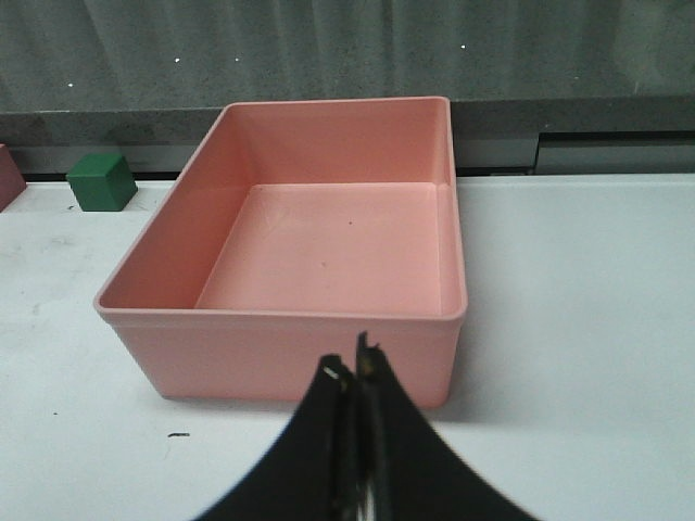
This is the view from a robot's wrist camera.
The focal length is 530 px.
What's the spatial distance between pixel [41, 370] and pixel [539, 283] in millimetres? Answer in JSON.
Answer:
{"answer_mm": 424}
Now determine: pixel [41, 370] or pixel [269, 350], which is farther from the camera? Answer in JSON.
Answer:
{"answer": "pixel [41, 370]"}
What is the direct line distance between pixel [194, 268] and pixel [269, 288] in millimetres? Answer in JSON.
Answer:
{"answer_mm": 69}
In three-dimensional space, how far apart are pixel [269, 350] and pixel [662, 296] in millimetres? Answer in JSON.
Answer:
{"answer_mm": 328}
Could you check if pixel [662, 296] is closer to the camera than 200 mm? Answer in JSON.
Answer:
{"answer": false}
